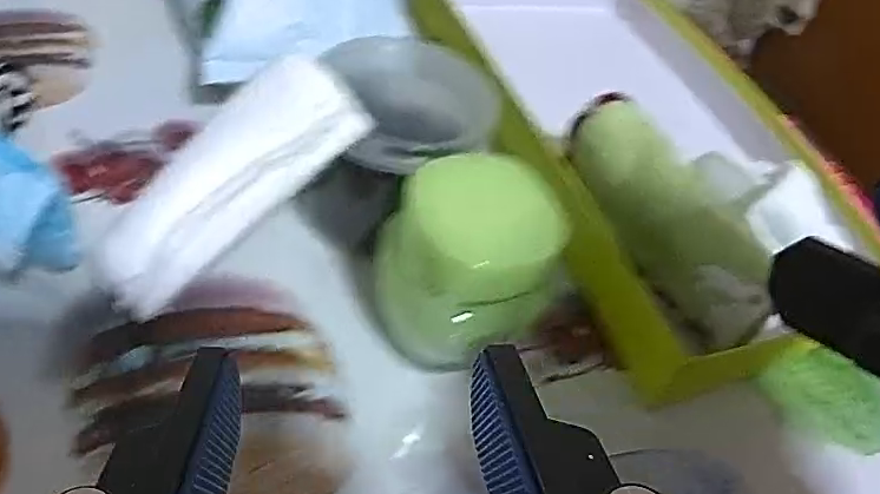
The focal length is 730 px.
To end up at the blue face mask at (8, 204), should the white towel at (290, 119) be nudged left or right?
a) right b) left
b
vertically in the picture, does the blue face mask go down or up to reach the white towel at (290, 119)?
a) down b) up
b
